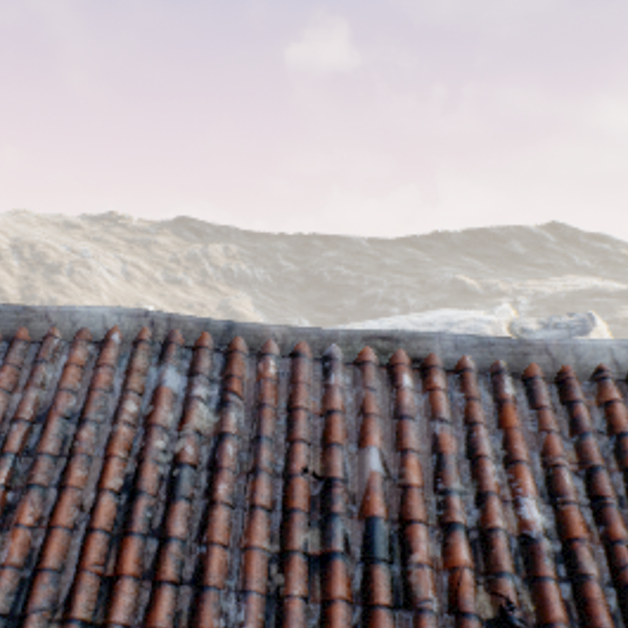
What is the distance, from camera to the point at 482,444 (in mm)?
4040

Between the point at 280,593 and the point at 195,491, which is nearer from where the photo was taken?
the point at 280,593

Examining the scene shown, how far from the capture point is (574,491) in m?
3.92

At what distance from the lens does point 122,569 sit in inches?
130

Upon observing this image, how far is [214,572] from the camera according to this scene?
3.35 metres

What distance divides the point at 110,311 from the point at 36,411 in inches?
30.5

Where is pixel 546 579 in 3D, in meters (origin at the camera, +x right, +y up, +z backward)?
(1.00, -1.19, -3.51)

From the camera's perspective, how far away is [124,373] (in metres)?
4.23

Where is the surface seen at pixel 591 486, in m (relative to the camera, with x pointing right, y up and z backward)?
(1.33, -0.87, -3.95)

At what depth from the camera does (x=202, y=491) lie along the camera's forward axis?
371 cm

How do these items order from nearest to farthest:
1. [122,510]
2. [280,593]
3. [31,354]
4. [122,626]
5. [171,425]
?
[122,626] < [280,593] < [122,510] < [171,425] < [31,354]

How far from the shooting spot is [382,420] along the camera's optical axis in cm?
416

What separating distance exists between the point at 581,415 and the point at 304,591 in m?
1.83

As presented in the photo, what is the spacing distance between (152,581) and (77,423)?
3.41ft

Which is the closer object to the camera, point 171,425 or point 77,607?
point 77,607

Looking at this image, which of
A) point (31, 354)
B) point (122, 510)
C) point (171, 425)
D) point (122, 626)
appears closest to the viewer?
point (122, 626)

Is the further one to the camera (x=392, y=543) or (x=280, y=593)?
(x=392, y=543)

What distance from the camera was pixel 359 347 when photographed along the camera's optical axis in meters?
4.49

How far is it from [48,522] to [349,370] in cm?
186

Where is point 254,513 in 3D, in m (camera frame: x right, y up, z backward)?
(-0.30, -0.97, -3.59)

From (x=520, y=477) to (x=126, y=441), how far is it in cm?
199

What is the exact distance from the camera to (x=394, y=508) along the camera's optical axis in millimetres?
3763

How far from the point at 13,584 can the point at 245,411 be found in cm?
149
